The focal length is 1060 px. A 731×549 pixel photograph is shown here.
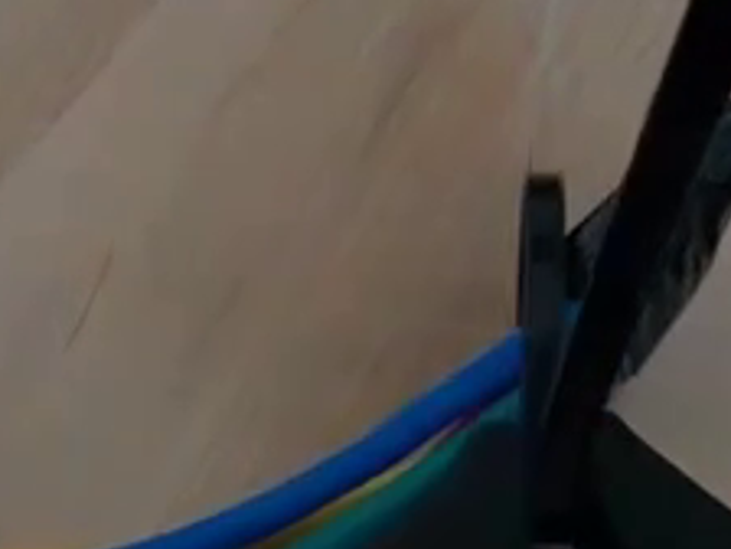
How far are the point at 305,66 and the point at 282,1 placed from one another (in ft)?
0.045

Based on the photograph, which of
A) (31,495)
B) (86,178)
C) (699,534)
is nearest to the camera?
(699,534)

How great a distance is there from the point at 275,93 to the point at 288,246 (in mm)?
27

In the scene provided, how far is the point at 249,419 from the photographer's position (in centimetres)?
12.9

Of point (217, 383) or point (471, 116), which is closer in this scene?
point (217, 383)

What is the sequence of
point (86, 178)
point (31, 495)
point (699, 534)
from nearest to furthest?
point (699, 534) → point (31, 495) → point (86, 178)

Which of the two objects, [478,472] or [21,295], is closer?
[478,472]

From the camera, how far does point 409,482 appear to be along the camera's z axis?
0.402 feet

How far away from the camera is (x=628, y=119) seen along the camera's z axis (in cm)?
16.3

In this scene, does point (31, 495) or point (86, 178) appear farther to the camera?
point (86, 178)

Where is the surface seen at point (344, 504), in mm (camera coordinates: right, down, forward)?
(-2, 27, 123)

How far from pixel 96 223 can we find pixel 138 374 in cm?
2.3

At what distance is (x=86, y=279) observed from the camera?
5.38 inches

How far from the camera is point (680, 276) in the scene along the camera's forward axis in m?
0.129

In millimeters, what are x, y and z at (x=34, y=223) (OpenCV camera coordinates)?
(-43, -6, 140)

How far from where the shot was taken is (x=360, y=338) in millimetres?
137

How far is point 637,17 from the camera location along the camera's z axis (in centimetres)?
17.5

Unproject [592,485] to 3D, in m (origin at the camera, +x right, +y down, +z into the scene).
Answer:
(0.019, 0.018, 0.088)

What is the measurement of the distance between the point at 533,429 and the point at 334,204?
0.185 feet

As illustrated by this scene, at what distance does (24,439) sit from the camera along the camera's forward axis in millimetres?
125

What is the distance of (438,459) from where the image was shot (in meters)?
0.125

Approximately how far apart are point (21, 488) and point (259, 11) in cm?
8.1

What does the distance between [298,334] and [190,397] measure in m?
0.016
